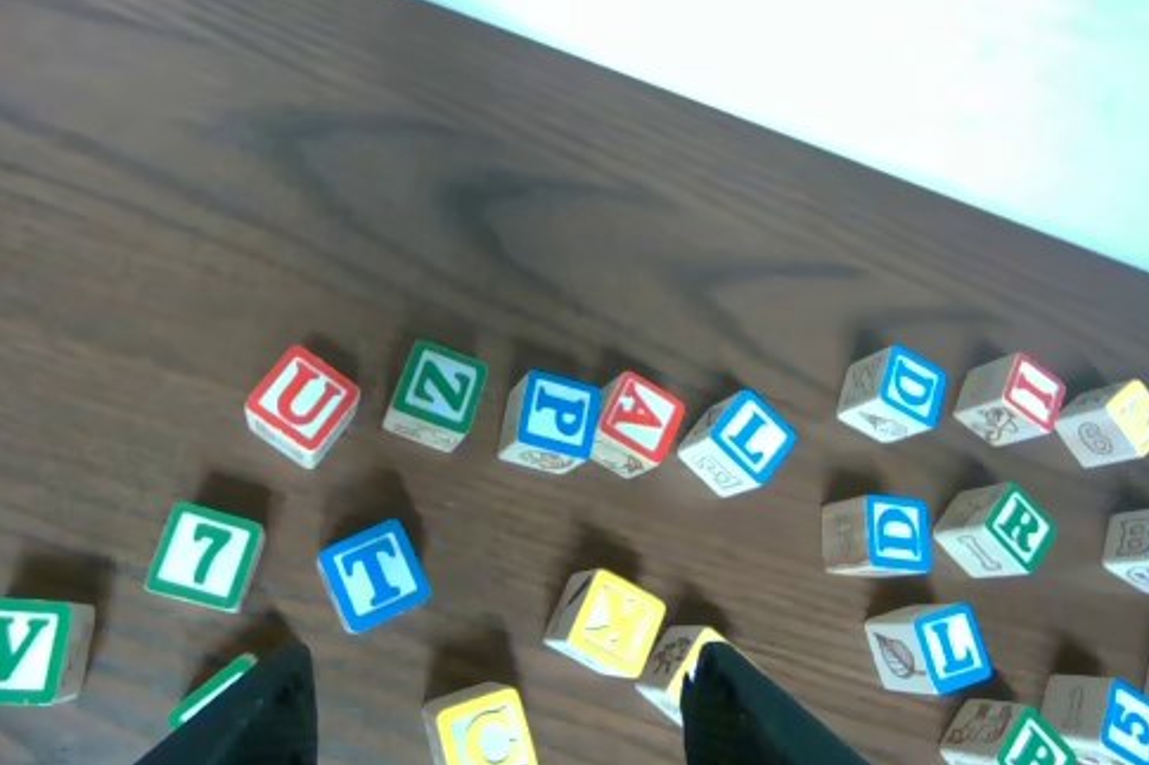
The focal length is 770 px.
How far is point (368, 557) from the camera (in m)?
0.26
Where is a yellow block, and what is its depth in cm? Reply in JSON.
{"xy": [1140, 418], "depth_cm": 37.2}
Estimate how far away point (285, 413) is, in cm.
27.0
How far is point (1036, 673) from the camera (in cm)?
35.3
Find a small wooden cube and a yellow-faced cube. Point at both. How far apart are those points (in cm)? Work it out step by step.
Small wooden cube: at (477, 718), depth ≈ 25.7 cm
Yellow-faced cube: at (610, 614), depth ≈ 27.9 cm
Gap across the image ≈ 5.6 cm
Depth gap = 27.9 - 25.7 = 2.2 cm
Straight-line distance = sqrt(gap across the image^2 + depth gap^2) = sqrt(5.6^2 + 2.2^2) = 6.0 cm
